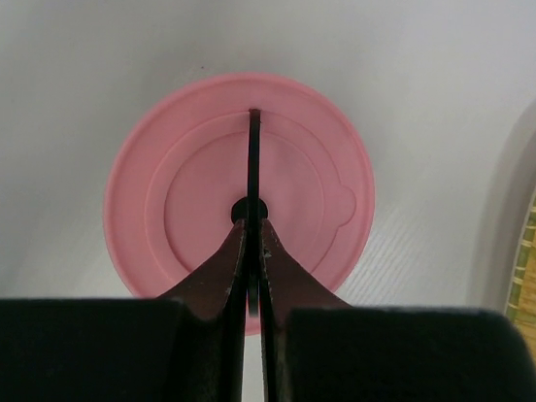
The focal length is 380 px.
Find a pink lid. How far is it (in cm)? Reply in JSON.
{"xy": [192, 217], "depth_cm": 16.5}
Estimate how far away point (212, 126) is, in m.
0.155
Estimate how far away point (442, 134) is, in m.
0.277
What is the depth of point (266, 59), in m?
0.271
